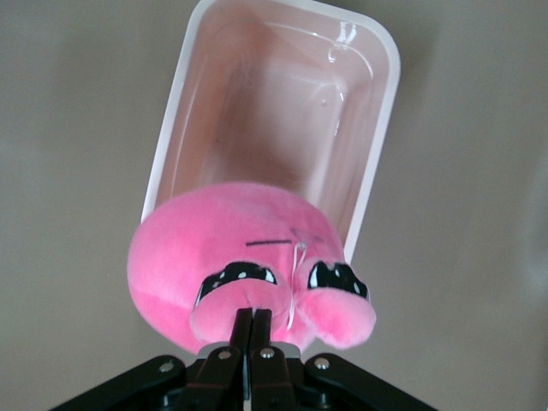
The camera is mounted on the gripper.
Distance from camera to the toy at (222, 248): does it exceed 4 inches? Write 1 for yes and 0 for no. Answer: 1
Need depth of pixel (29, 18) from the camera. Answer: Around 18.9 inches
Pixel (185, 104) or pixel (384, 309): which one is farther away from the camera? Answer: Pixel (384, 309)
